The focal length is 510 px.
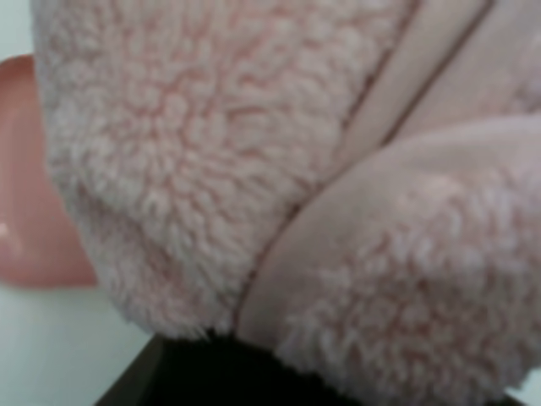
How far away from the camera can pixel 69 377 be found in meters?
0.339

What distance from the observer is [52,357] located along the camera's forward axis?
13.35 inches

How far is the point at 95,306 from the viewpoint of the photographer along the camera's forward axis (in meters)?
0.339

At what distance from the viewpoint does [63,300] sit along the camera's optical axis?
1.113 ft

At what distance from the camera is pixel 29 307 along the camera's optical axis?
33.9cm

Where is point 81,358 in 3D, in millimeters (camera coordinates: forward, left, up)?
(339, 127, -99)

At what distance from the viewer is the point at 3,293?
1.107 feet

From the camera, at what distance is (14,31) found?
13.40 inches

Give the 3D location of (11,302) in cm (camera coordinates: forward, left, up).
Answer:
(33.8, 17.2, -6.3)

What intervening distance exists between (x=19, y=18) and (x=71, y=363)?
0.229 m

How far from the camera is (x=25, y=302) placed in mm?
339

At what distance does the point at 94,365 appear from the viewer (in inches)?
13.30

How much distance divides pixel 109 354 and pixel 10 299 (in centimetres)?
7.4

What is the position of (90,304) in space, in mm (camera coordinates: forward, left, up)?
(339, 121, -64)
